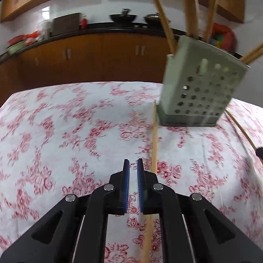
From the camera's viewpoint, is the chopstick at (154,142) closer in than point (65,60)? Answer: Yep
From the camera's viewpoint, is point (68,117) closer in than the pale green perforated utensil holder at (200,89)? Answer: Nope
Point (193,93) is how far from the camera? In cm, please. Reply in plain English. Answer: The depth of point (193,93) is 15.6 centimetres.
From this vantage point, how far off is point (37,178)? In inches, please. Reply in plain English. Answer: Point (37,178) sits 4.6 inches from the camera.
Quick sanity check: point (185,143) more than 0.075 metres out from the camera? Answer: Yep
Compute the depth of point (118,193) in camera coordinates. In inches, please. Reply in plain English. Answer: Relative to the camera, point (118,193) sits at a depth of 3.0 inches.
